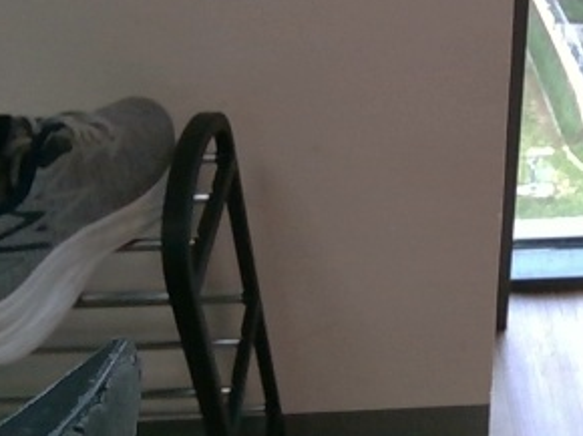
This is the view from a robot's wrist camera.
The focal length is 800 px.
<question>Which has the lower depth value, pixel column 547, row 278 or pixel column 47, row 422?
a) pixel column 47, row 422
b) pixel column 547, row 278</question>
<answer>a</answer>
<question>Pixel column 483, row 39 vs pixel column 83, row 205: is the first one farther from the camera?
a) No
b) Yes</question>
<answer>b</answer>
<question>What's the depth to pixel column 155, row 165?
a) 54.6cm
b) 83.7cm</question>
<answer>a</answer>
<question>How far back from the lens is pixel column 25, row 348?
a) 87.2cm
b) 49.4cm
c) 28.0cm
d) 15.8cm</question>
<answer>b</answer>
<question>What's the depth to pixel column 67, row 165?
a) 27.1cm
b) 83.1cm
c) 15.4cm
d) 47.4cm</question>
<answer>d</answer>
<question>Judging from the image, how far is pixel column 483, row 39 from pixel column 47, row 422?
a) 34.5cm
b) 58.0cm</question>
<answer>b</answer>
